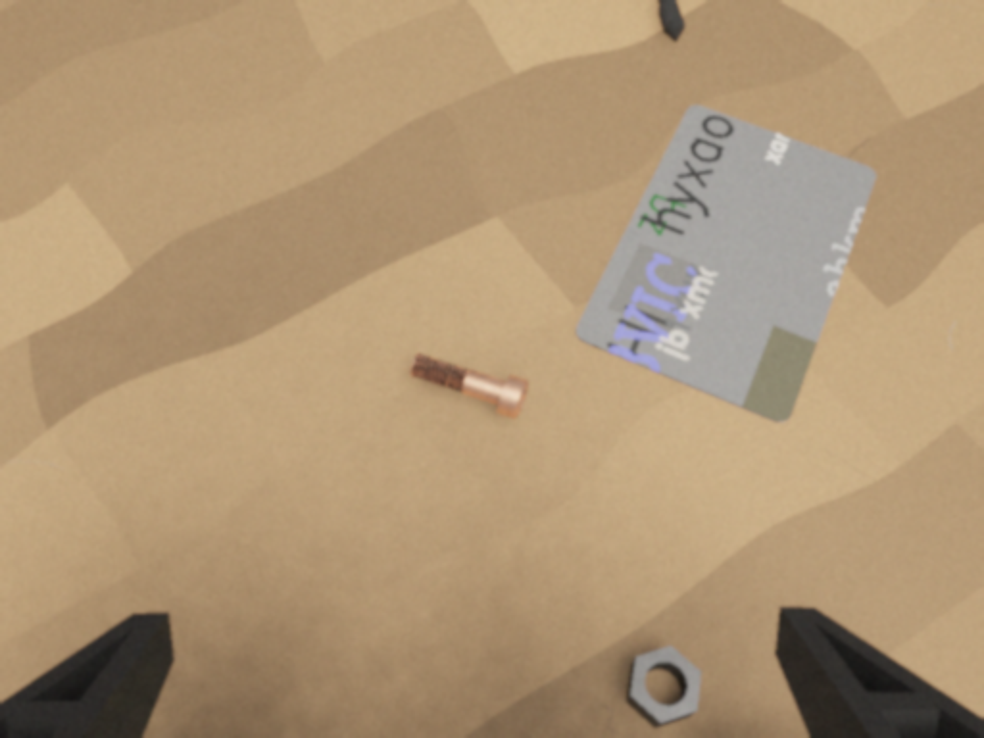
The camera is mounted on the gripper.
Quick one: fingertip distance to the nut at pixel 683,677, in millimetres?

roughly 90 mm

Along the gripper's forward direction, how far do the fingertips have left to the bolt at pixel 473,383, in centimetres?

roughly 10.7 cm

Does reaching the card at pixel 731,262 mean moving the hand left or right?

right

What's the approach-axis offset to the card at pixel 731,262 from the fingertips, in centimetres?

roughly 14.1 cm

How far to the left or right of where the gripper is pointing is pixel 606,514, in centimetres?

right 2.8 cm

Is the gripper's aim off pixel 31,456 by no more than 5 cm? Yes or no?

no

